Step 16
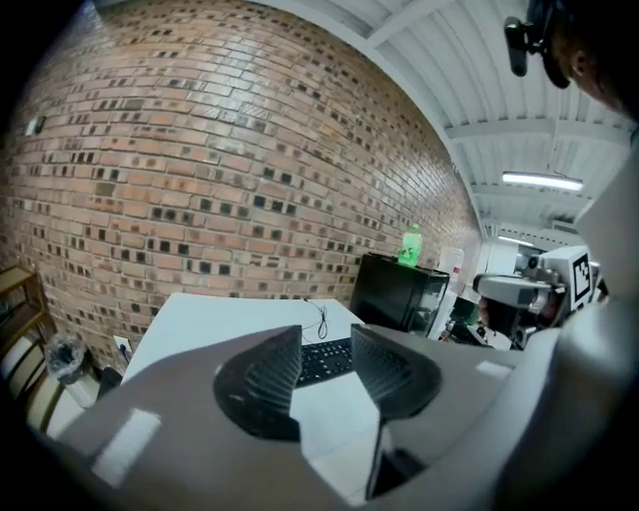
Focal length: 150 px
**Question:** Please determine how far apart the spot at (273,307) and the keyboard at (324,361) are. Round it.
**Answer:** 32 centimetres

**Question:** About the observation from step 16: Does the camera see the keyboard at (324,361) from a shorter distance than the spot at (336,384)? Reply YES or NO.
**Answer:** NO

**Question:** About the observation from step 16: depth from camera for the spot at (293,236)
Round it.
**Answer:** 66 centimetres

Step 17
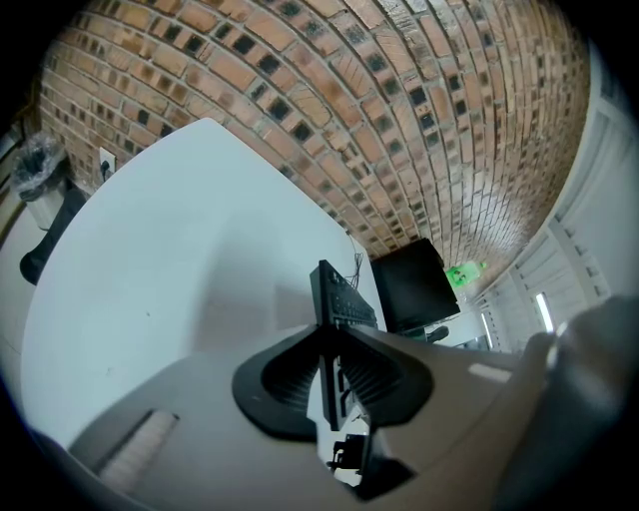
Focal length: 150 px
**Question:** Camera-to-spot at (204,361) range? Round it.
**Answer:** 12 centimetres

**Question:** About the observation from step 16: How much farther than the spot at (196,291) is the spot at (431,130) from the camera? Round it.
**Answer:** 57 centimetres

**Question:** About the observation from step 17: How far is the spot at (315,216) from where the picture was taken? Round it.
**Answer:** 46 centimetres

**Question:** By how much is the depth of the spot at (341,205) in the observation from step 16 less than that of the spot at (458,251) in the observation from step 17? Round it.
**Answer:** 13 centimetres

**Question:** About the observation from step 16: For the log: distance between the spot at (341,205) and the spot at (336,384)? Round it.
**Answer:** 72 centimetres

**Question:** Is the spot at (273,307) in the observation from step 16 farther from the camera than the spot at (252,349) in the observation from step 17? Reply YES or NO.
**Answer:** YES

